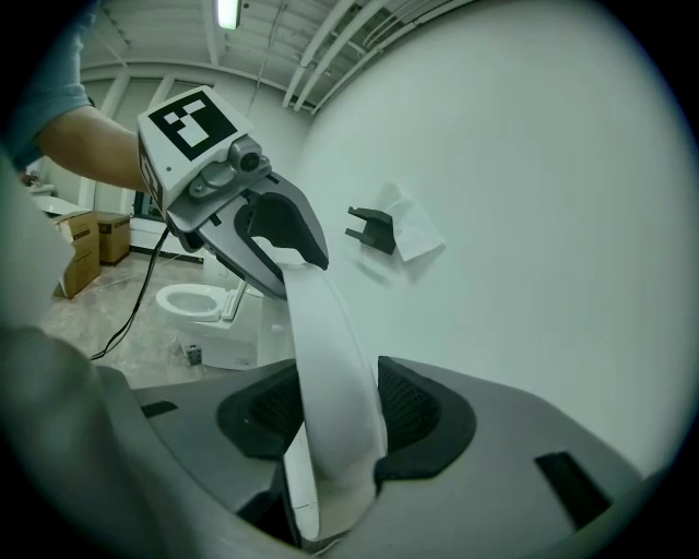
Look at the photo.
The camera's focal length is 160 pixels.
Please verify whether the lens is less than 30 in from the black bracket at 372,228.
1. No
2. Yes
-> 2
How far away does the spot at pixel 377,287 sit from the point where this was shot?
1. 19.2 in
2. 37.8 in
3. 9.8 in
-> 1
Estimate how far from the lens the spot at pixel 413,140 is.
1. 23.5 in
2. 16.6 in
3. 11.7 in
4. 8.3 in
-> 2
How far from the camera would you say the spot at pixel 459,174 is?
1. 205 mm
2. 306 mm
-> 2
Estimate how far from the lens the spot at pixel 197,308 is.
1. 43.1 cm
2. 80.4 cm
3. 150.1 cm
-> 2
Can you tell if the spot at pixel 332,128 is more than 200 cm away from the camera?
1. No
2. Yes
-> 1
